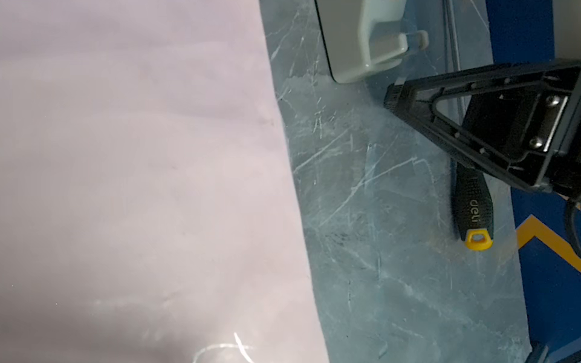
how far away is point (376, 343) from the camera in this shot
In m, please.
0.308
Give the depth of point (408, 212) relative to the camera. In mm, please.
352
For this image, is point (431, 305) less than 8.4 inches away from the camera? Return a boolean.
False
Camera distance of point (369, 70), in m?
0.276
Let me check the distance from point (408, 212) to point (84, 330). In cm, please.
30.7
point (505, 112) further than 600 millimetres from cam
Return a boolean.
False
